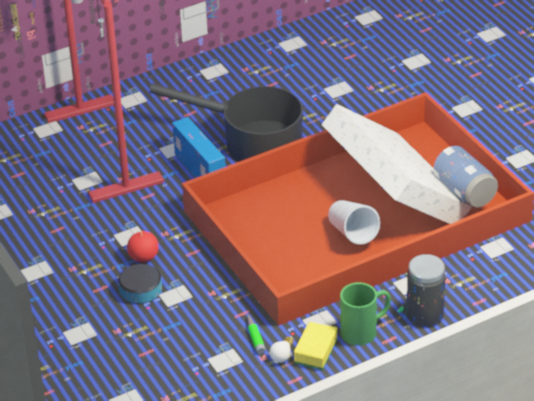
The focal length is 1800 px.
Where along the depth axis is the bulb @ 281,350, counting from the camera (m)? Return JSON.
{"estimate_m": 3.39}
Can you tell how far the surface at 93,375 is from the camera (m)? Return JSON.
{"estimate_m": 3.40}
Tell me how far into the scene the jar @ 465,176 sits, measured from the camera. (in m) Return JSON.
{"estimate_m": 3.62}
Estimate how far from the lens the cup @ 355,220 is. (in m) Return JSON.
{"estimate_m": 3.69}
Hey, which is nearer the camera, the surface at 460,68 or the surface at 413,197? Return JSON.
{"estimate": "surface at 413,197"}
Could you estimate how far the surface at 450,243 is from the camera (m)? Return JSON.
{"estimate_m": 3.62}
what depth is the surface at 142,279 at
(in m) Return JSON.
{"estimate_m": 3.55}
